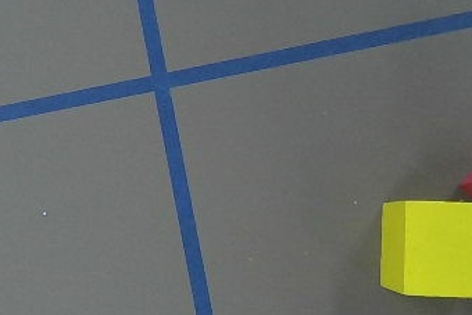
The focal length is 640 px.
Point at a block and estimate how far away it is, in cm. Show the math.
Pixel: (440, 247)
Endpoints: (440, 201), (440, 296)
Span in the image = 296 - 201 = 95 px
True span ≈ 4.9 cm
Depth = focal length * true span / span in the image = 640 * 4.9 / 95 = 33.0 cm
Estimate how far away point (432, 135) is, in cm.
38.8
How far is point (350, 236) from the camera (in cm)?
38.7
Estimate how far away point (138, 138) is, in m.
0.40
